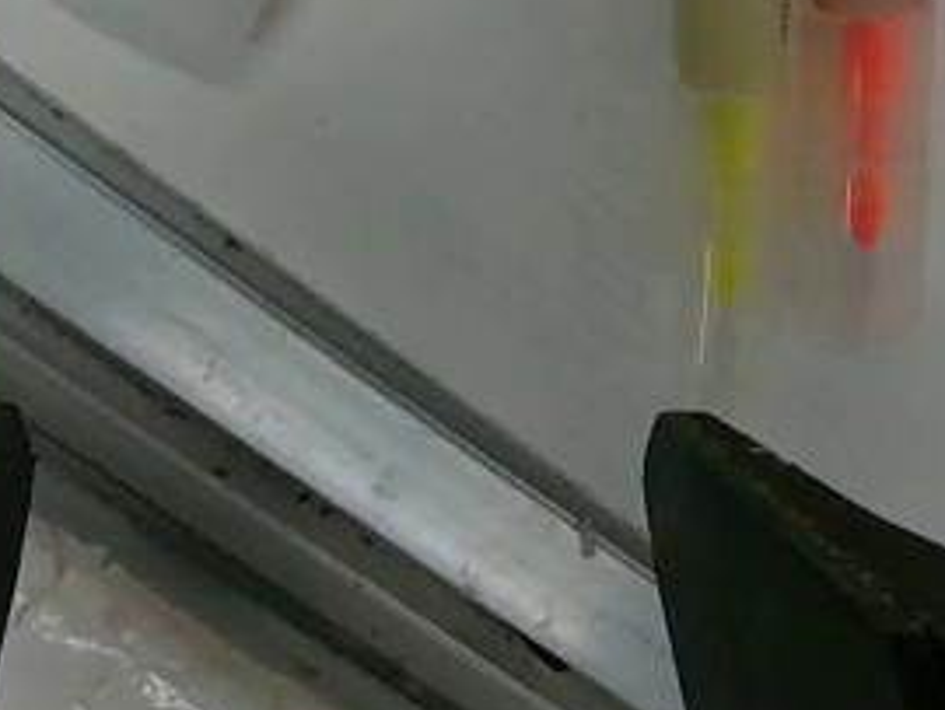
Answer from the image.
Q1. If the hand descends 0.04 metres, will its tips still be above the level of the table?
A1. no

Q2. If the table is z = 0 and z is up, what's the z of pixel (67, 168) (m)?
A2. 0.000 metres

